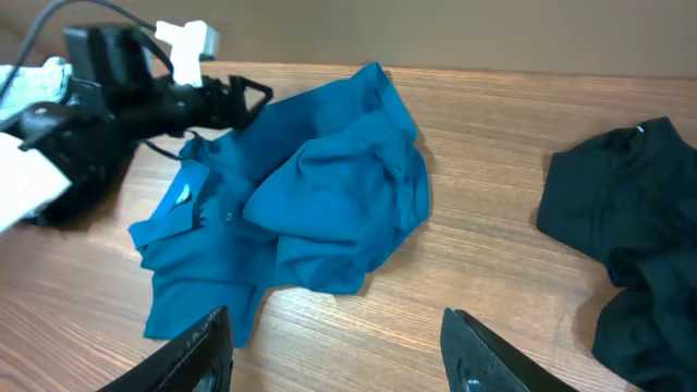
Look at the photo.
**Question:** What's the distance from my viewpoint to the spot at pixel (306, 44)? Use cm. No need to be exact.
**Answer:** The spot at pixel (306, 44) sits about 55 cm away.

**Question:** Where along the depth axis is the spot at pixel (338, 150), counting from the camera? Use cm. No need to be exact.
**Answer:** Roughly 42 cm from the viewpoint.

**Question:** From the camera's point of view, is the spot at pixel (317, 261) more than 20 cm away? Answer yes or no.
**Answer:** Yes.

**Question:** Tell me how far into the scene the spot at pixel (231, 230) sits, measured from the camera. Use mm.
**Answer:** 471 mm from the camera.

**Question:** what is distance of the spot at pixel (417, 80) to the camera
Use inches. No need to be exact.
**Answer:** The spot at pixel (417, 80) sits about 21 in away.

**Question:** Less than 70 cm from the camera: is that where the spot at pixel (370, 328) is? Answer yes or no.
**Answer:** Yes.

